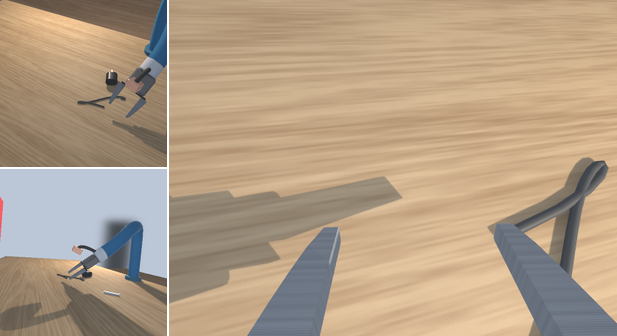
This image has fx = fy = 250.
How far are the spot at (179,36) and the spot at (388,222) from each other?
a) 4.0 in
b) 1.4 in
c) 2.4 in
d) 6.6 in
d
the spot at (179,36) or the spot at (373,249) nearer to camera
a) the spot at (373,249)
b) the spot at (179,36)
a
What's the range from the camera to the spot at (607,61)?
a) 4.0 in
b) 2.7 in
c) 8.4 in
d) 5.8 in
c
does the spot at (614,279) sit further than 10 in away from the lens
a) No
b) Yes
a
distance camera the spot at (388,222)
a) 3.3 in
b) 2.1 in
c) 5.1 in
c
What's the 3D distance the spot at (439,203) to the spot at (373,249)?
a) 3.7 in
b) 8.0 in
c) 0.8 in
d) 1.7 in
d
